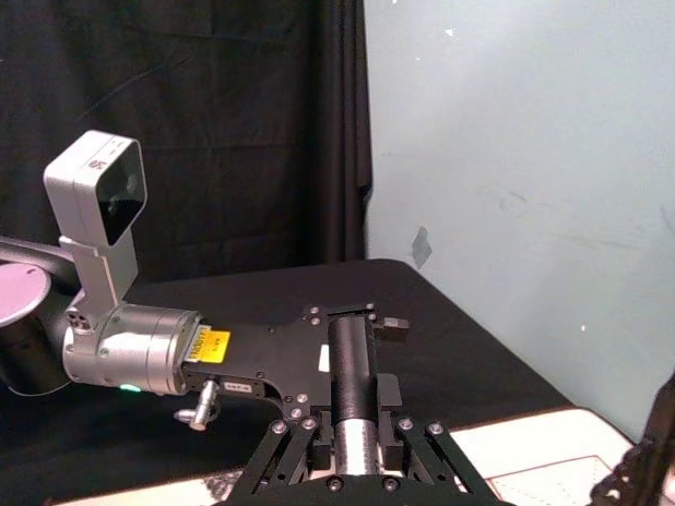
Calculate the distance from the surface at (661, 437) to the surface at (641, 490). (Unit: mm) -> roughly 39 millimetres
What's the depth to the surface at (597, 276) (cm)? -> roughly 40.2 centimetres
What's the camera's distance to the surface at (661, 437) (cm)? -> roughly 23.1 centimetres
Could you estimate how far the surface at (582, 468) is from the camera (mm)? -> roughly 351 millimetres
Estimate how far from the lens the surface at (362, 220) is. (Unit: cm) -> roughly 95.7 centimetres
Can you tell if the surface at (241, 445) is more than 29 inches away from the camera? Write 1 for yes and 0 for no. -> 0
